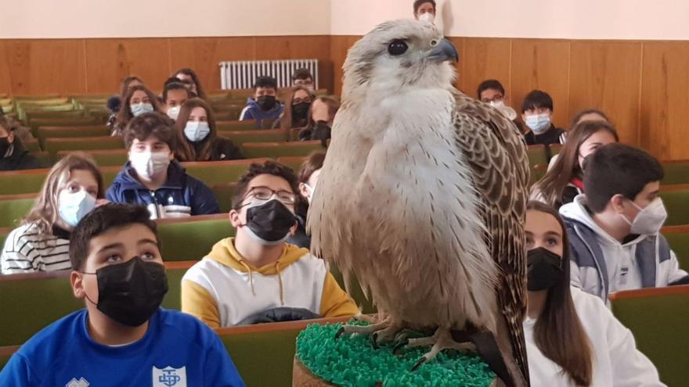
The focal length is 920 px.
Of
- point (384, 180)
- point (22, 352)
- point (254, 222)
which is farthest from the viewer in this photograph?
point (254, 222)

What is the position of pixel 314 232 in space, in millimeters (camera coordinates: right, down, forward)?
(-49, 63, 1485)

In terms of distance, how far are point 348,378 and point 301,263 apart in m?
1.89

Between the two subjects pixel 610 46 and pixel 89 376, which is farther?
pixel 610 46

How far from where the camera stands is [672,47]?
285 inches

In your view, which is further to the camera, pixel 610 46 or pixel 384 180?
pixel 610 46

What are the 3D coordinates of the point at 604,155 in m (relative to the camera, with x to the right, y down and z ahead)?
(1.03, -0.15, 3.65)

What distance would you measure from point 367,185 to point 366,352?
1.04ft

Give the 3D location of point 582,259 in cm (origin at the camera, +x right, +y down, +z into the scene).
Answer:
(88, 24, 339)

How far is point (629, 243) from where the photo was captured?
353cm

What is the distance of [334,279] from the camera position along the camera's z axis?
3.32 meters

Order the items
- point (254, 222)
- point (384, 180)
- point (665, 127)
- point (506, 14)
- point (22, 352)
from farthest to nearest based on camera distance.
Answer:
point (506, 14), point (665, 127), point (254, 222), point (22, 352), point (384, 180)

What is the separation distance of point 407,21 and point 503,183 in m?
0.29

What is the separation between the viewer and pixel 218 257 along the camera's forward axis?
125 inches

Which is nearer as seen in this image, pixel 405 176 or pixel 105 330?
pixel 405 176

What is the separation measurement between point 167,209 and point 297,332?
7.18ft

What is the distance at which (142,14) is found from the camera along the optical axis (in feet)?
43.3

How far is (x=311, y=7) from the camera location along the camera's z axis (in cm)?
1399

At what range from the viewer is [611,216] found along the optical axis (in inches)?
139

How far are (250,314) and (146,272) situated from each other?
838mm

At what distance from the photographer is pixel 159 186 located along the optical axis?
4.75m

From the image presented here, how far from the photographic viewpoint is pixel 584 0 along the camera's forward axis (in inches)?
325

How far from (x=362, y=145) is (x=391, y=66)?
13cm
